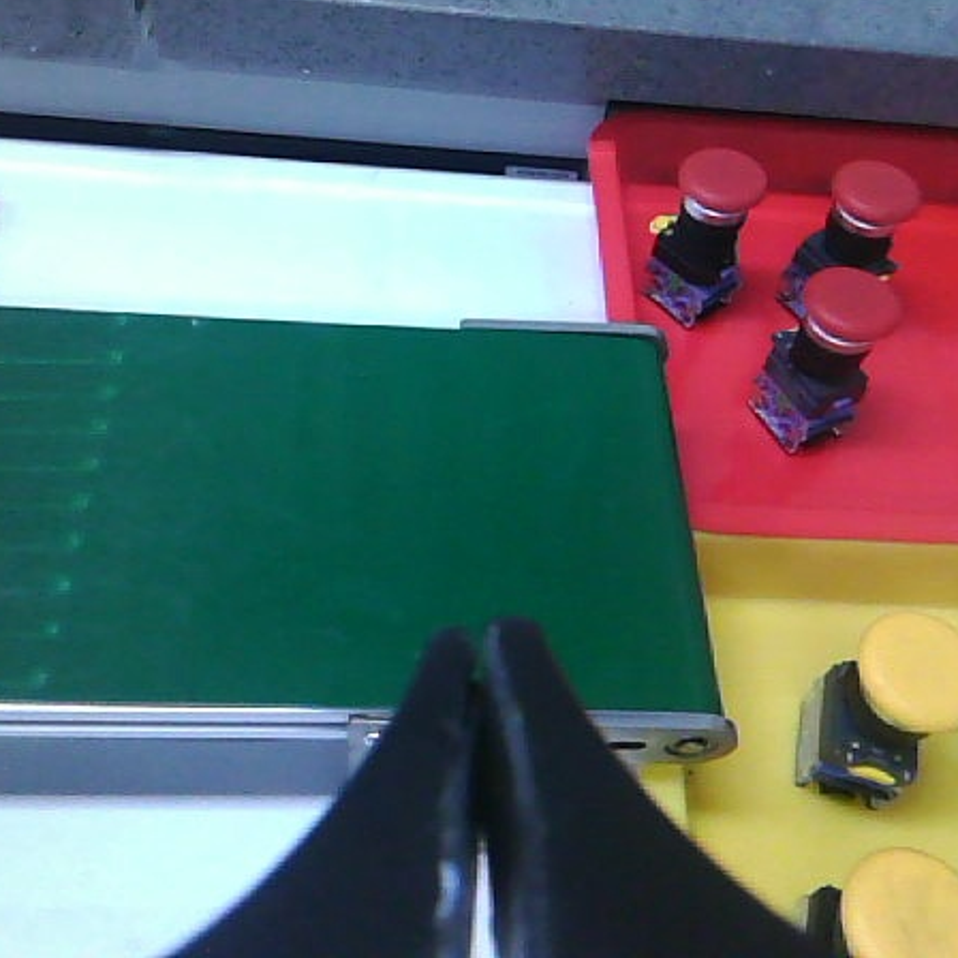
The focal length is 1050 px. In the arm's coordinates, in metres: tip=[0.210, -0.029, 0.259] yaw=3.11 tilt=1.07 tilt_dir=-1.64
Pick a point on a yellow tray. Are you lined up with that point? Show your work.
Yellow tray: at (762, 640)
Where the gripper would land if it went straight down: below the picture
Offset right in the picture ≈ 0.117 m
Offset up in the picture ≈ 0.144 m
Picture right, in the arm's axes = (cos(yaw), sin(yaw)) = (cos(3.11), sin(3.11)) = (-1.000, 0.032)
Picture up, in the arm's axes = (-sin(yaw), cos(yaw)) = (-0.032, -1.000)
Move = offset right × picture right + offset up × picture up = 0.117 × (-1.000, 0.032) + 0.144 × (-0.032, -1.000) = (-0.122, -0.140) m
Target = tip + move = (0.210, -0.029) + (-0.122, -0.140) = (0.088, -0.169) m
Distance to move = √((-0.122)² + (-0.140)²) = 0.186 m
Lined up (within 0.02 m)? 0.186 ≥ 0.02, so no
